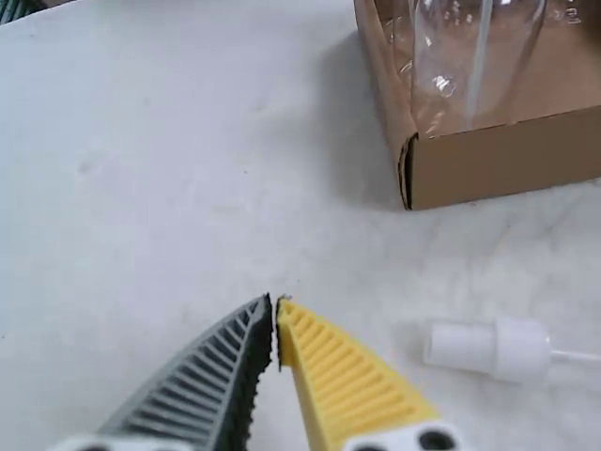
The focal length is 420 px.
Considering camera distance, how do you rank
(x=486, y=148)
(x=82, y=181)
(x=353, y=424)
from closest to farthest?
(x=353, y=424) → (x=486, y=148) → (x=82, y=181)

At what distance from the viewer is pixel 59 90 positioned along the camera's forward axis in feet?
1.087

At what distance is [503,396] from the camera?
0.527 feet

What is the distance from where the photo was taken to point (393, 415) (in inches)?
3.32

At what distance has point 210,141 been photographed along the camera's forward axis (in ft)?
0.874

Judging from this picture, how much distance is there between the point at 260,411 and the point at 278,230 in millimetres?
87

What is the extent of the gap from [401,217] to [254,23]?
0.201m

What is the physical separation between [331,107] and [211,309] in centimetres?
14.1

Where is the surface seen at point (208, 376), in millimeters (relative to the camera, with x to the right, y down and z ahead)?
(-20, 32, 92)

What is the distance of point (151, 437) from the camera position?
7.7 cm

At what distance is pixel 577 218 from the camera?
19.4 centimetres

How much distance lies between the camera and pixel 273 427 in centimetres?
17.1

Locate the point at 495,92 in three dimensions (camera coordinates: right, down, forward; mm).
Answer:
(109, -75, 239)

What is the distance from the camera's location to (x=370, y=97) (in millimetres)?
260

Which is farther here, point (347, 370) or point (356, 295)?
point (356, 295)

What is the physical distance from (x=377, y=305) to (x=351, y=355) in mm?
90

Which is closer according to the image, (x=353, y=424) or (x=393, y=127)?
(x=353, y=424)

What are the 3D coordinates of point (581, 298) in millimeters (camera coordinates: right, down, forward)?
(115, 29, 175)

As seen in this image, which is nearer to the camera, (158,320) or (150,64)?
(158,320)

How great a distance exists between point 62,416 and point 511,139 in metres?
0.231

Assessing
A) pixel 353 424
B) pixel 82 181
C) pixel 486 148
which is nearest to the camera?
pixel 353 424

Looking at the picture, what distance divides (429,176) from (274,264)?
8.5cm

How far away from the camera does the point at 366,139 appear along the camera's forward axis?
0.243m
